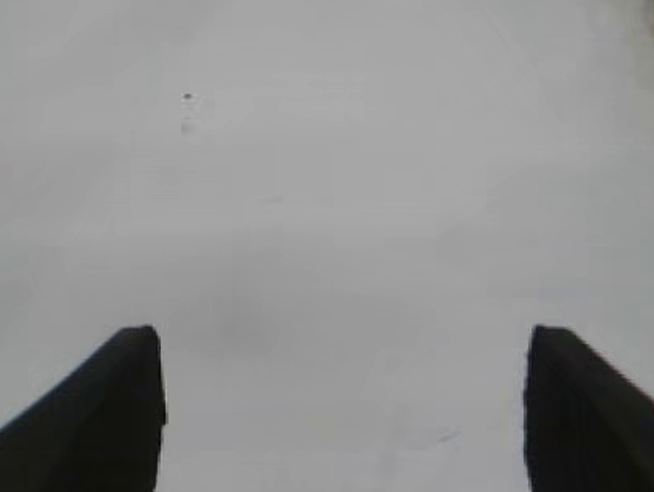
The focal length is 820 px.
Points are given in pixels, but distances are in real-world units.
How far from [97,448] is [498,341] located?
274mm

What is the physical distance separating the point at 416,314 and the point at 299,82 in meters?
0.14

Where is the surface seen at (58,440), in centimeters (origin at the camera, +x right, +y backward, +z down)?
(-2.8, -8.9, 2.0)

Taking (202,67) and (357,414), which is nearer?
(357,414)

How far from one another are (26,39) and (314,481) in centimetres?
28.2

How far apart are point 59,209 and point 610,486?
34.5cm

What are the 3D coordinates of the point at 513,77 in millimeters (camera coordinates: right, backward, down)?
(95, -412, -86)

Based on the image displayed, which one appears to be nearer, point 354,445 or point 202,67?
point 354,445

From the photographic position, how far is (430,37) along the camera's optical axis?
427 mm

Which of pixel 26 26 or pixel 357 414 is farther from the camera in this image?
pixel 26 26

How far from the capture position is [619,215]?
374mm

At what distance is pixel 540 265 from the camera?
36.6 cm

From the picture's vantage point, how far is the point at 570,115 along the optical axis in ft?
1.31

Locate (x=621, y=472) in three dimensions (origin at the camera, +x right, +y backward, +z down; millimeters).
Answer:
(31, -89, 24)

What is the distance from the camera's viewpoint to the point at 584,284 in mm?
361

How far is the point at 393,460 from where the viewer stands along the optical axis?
0.33 metres

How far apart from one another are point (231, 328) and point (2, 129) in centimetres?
16.5

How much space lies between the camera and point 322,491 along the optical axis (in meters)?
0.33

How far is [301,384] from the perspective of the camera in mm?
350

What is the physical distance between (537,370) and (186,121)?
32.3 cm

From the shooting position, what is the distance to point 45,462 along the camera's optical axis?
0.09 m
